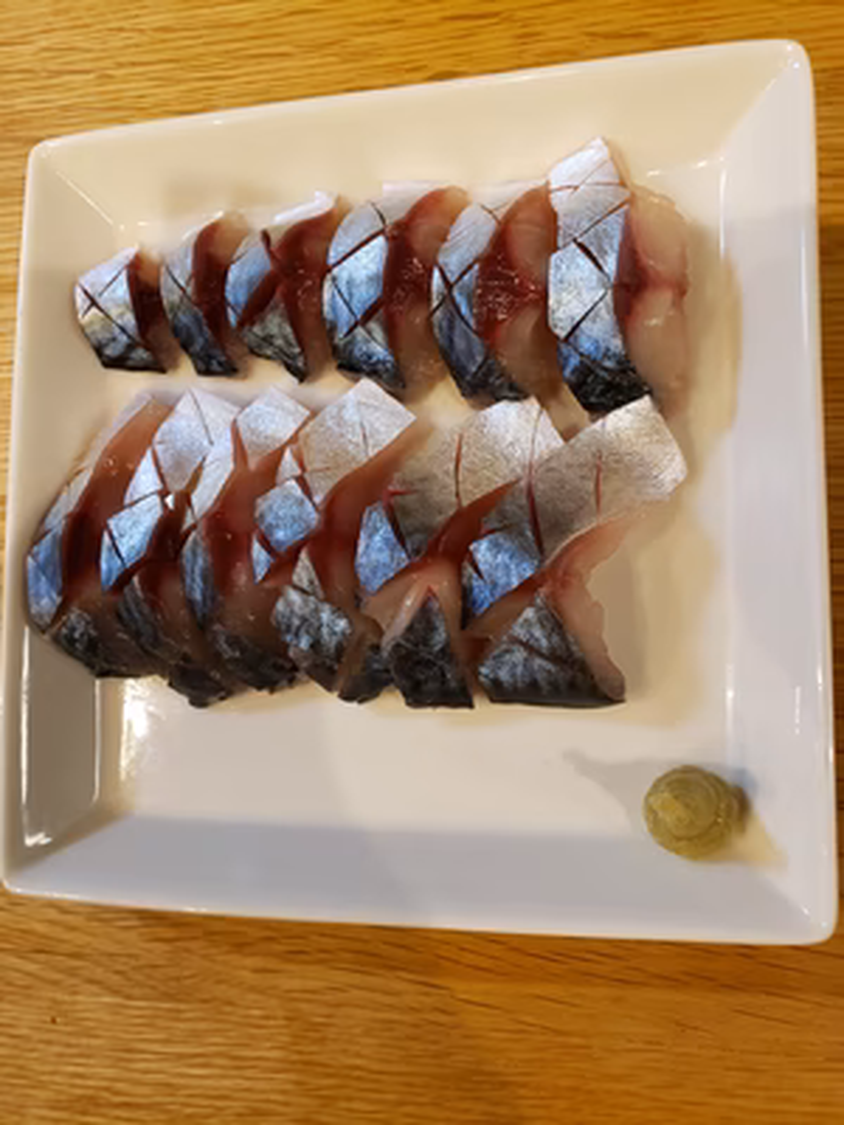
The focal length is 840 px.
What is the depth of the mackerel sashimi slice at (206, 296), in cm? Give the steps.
Edges: (212, 220), (207, 375)
Physical size ≈ 4.8 cm
Apparent size = √((212 − 207)² + (375 − 220)²) = 155 px
Depth = focal length × physical size ÷ apparent size = 840 × 4.8 ÷ 155 = 26.0 cm
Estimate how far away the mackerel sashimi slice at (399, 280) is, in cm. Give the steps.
Edges: (435, 189), (408, 399)
Physical size ≈ 6.2 cm
Apparent size = √((435 − 408)² + (399 − 189)²) = 212 px
Depth = focal length × physical size ÷ apparent size = 840 × 6.2 ÷ 212 = 24.6 cm
